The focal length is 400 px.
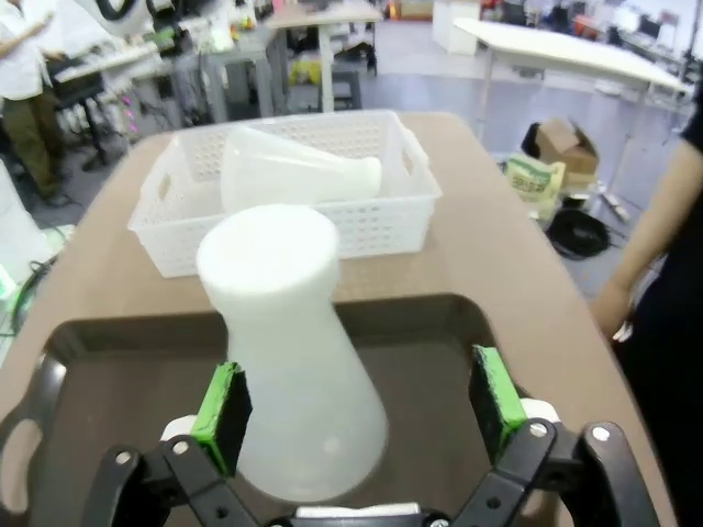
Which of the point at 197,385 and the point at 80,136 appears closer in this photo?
the point at 197,385

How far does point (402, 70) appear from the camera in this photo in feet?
11.66

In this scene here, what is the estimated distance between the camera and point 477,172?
0.51 m

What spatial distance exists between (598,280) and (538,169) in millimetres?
562

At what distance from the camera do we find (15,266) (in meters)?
0.52

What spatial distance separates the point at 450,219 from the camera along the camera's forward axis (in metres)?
0.44

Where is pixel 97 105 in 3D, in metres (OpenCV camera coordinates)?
(-1.818, -1.196, 2.237)

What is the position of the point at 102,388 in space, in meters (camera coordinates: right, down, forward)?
(-0.209, 0.096, 0.278)

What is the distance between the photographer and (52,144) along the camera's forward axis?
206.5 cm

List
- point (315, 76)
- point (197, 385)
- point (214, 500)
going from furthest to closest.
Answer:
point (315, 76), point (197, 385), point (214, 500)

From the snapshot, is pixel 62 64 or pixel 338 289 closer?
pixel 338 289

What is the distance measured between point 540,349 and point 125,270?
0.42 metres

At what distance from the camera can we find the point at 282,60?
2444 mm

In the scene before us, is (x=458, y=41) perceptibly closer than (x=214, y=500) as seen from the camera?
No

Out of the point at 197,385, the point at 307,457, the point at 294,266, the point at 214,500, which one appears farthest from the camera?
the point at 197,385

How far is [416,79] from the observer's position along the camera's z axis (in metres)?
3.36

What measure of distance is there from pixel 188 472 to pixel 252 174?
34.6 centimetres

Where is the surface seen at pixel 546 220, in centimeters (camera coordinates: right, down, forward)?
(92.0, -25.6, 172.8)

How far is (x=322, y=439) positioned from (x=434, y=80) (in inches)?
148.41

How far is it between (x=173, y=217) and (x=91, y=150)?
2.80 m

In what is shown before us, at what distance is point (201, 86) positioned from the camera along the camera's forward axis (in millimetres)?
1976

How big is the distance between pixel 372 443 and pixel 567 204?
6.525ft

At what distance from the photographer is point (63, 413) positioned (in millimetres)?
257
